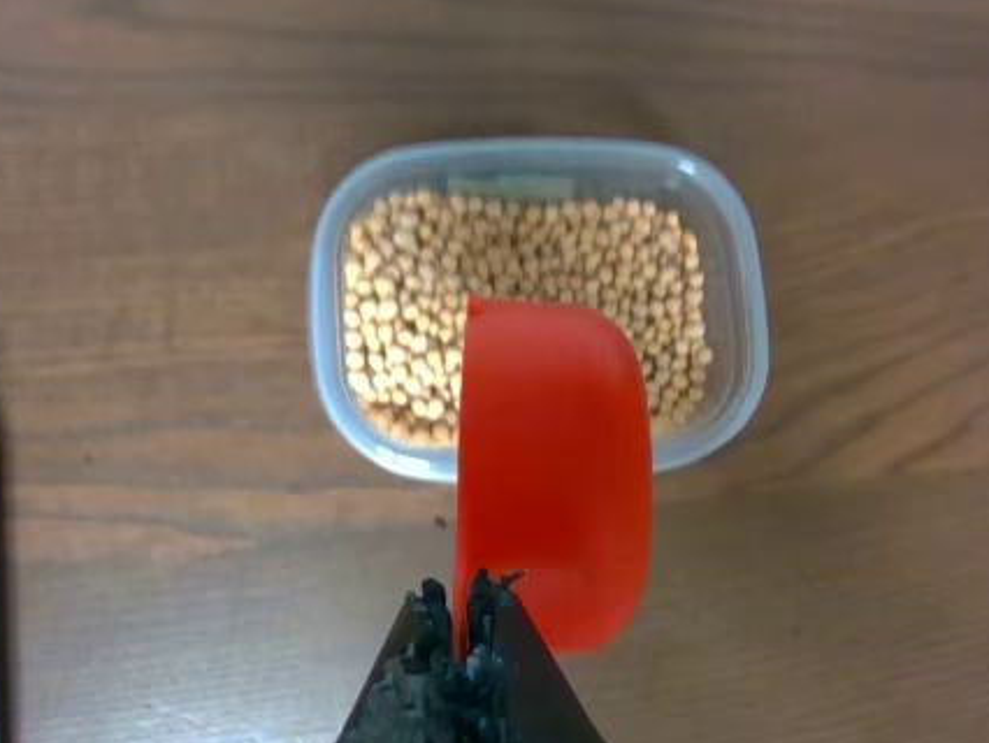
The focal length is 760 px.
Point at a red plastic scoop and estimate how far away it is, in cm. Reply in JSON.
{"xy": [553, 423], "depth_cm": 11.2}
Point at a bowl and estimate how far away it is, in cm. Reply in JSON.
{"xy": [518, 168], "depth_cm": 27.3}
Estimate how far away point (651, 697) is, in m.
0.317
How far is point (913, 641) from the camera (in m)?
0.331
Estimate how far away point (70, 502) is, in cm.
30.6
